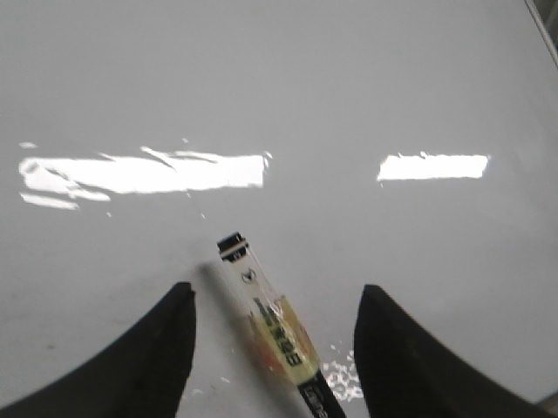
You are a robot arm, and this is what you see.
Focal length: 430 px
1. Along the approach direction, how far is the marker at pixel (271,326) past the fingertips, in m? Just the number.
0.077
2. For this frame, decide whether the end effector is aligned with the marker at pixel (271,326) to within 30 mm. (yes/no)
no
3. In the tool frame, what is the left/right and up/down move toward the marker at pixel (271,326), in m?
left: 0.002, down: 0.065
